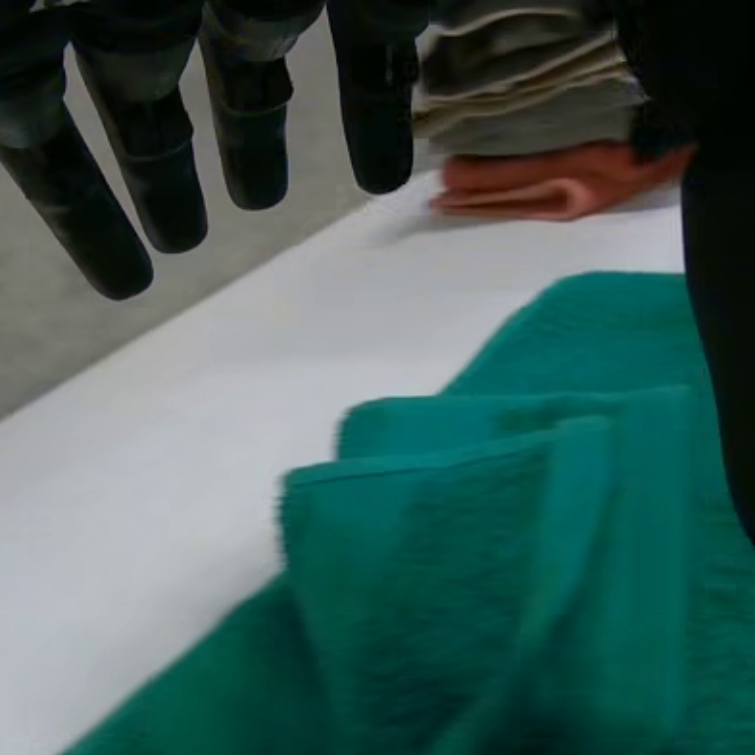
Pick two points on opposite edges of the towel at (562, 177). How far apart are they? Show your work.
True size: about 4.9 cm
Edge pixels: (560, 152), (567, 219)
Size in the image = sqrt((567 - 560)^2 + (219 - 152)^2) = 67 px
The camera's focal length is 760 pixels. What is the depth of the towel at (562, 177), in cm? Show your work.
Distance from the camera = focal length * true size / size in the image = 760 * 4.9 / 67 = 55.6 cm
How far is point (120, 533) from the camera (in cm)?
36.9
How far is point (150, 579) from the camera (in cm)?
32.6
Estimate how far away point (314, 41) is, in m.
0.72
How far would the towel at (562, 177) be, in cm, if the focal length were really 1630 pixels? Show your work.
Distance from the camera = focal length * true size / size in the image = 1630 * 4.9 / 67 = 119.2 cm
